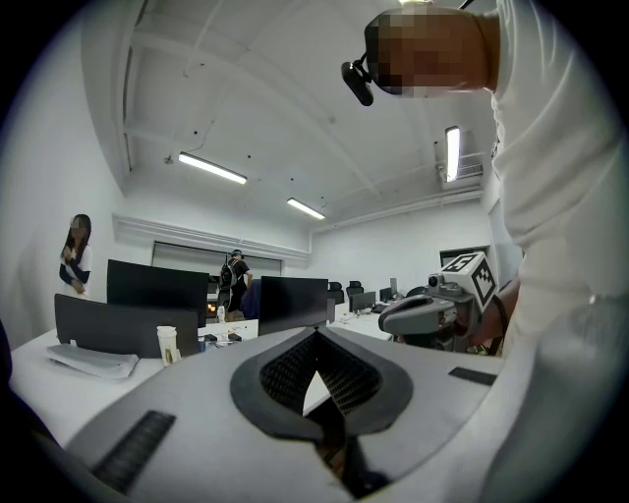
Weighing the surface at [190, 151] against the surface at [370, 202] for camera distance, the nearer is the surface at [190, 151].
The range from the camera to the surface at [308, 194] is 3.83 m.
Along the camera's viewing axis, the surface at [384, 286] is 3.37 m out.
